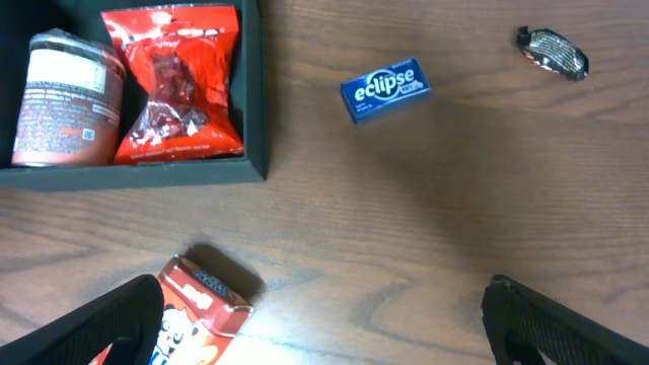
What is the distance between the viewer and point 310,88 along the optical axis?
328 mm

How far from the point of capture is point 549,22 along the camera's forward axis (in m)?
0.353

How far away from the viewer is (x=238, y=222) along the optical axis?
29.9cm

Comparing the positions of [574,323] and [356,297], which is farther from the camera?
[356,297]

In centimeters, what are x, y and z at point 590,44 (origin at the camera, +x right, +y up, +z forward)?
(28.9, 14.7, 35.0)

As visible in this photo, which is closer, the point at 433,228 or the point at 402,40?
the point at 433,228

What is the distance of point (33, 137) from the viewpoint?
0.768 feet

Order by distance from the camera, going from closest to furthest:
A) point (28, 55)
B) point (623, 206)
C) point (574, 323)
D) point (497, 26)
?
point (574, 323), point (28, 55), point (623, 206), point (497, 26)

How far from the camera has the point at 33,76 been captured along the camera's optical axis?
242 millimetres

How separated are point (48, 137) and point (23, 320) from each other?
0.539ft

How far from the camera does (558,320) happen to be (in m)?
0.070

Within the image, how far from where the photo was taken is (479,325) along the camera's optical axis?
0.946ft

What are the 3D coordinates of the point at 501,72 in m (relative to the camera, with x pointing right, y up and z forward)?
(0.187, 0.112, 0.339)

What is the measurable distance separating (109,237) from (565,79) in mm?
474

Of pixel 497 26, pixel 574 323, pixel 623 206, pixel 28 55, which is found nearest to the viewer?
pixel 574 323

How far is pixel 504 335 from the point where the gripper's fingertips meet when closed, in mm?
51

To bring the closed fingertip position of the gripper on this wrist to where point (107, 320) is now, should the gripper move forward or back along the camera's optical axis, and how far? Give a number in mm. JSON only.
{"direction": "back", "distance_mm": 27}

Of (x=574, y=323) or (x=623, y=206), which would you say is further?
(x=623, y=206)

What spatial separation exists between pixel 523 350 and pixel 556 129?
12.63 inches

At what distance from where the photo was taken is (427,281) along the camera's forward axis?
0.966 feet

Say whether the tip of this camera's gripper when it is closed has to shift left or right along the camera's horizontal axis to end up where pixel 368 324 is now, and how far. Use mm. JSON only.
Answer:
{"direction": "right", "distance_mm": 41}

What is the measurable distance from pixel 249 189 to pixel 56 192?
0.175m

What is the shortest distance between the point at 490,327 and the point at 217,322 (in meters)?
0.202

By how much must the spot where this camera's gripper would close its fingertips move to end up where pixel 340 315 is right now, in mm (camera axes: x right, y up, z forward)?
(17, -83, 191)

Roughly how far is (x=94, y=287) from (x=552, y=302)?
33.1cm

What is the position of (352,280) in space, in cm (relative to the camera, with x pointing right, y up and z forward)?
(2.8, -8.8, 29.2)

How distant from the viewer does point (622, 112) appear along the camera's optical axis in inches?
13.18
